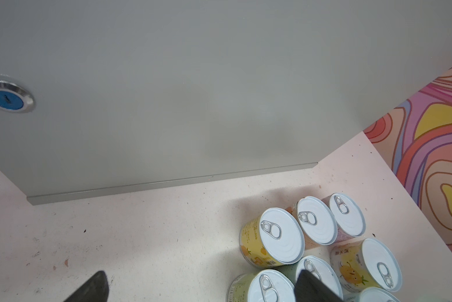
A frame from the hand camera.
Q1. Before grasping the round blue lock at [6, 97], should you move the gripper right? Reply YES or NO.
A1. NO

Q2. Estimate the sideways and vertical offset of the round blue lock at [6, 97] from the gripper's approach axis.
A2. left 5.1 in / up 2.8 in

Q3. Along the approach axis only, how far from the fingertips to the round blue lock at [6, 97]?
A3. 3.1 in

